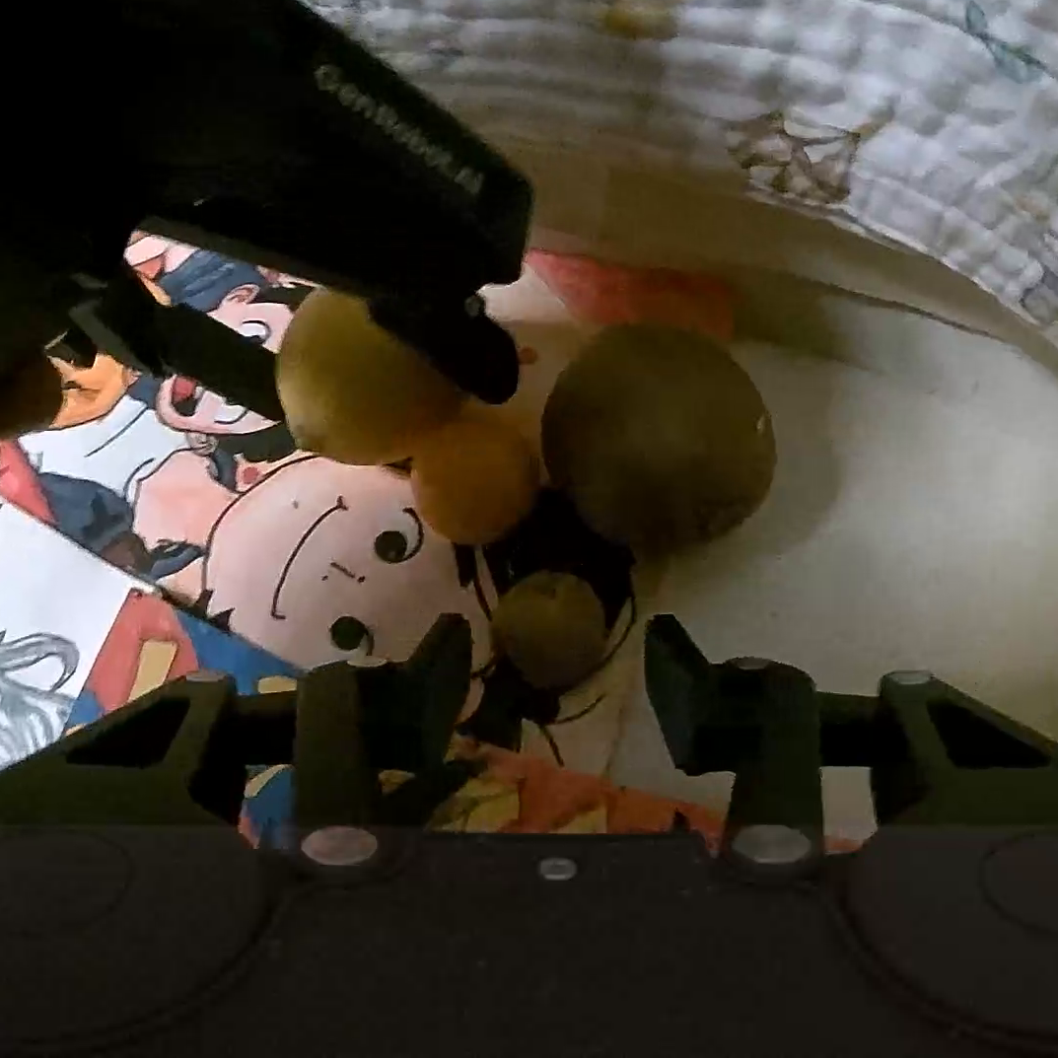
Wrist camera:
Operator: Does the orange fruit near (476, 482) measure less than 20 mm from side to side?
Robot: no
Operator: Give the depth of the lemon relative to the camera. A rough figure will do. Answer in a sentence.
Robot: I'd estimate 181 mm.
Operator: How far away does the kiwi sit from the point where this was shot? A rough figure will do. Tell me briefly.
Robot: Maybe 170 mm.
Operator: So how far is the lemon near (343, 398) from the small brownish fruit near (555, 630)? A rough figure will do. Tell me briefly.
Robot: roughly 78 mm
